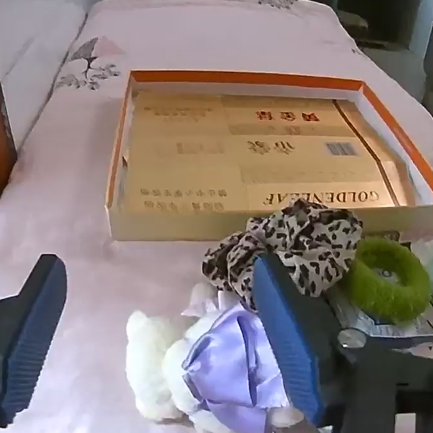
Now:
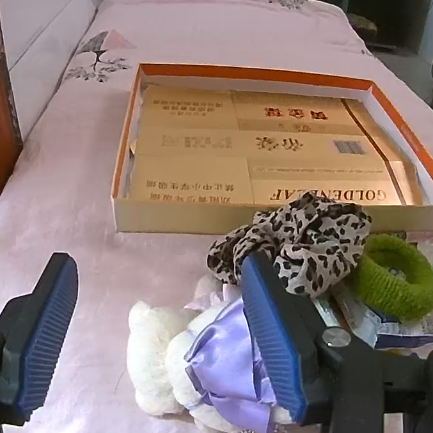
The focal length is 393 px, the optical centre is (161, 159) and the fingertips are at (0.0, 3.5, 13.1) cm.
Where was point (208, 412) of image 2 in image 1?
[206, 417]
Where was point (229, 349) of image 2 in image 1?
[224, 357]
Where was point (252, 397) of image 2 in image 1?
[247, 403]
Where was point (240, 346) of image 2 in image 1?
[235, 354]
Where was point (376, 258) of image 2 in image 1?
[369, 261]
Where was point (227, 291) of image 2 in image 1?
[222, 298]
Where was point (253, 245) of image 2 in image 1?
[246, 252]
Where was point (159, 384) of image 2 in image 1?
[158, 391]
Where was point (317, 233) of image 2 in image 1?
[309, 239]
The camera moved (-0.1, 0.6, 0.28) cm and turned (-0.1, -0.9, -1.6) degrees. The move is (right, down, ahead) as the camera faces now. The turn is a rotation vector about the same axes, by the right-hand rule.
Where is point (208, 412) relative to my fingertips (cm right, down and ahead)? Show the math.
In image 1: (206, 417)
Lens distortion: too large to triangulate
Depth ≈ 15.4 cm
Right of the camera ≈ 2.2 cm
Down from the camera ≈ 11.8 cm
From the fingertips = (right, down, depth) - fingertips = (2.2, 11.8, 15.4) - (0.0, 3.5, 13.1) = (2.2, 8.3, 2.3) cm
Would the fingertips close on that exact spot? no
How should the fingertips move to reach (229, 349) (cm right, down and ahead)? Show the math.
In image 1: (224, 357)
Lens distortion: too large to triangulate
Depth ≈ 13.8 cm
Right of the camera ≈ 2.7 cm
Down from the camera ≈ 7.4 cm
From the fingertips = (right, down, depth) - fingertips = (2.7, 7.4, 13.8) - (0.0, 3.5, 13.1) = (2.7, 3.9, 0.7) cm
Would the fingertips close on that exact spot? no
